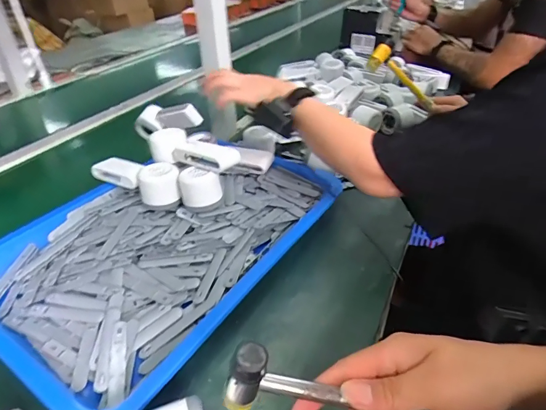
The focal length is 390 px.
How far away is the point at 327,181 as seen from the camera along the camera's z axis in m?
0.65

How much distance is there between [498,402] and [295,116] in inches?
15.68

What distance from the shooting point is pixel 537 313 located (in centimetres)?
49.3

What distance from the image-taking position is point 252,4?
2.50 metres

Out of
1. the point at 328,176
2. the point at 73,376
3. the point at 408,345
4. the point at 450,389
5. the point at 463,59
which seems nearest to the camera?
the point at 450,389

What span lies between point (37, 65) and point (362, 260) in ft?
4.47

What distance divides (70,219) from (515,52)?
1.07 meters

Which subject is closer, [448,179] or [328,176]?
[448,179]

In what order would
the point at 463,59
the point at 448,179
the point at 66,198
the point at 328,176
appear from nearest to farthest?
the point at 448,179
the point at 328,176
the point at 463,59
the point at 66,198

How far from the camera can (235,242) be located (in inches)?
20.91

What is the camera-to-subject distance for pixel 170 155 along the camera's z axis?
60.8 cm

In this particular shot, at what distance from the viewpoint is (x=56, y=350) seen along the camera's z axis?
0.41m

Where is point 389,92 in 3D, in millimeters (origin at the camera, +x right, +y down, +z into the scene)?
(281, -272, 938)

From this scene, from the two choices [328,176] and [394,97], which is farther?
[394,97]

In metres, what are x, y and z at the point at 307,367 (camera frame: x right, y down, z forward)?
(0.037, 0.174, 0.418)

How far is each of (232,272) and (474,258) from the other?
1.013 feet

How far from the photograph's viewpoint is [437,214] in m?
0.48

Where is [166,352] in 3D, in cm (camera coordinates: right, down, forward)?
(-11.3, 15.6, 41.1)

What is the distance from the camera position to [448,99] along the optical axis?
0.73m

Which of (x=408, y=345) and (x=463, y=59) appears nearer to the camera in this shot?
(x=408, y=345)

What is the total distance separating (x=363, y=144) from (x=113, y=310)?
356 mm

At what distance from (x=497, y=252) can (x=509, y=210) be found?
0.223 ft

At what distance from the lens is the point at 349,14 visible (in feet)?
4.37
